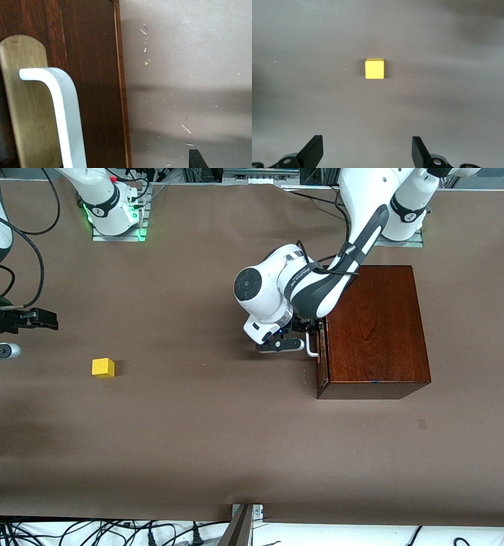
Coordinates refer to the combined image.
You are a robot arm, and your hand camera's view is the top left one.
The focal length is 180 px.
hand-cam up/down offset from the gripper's centerline to the white bar seen at 69,123 = 1.7 inches up
left or right from the fingertips to the white bar seen at 69,123 = left
the white bar seen at 69,123 camera range = 4.5 inches
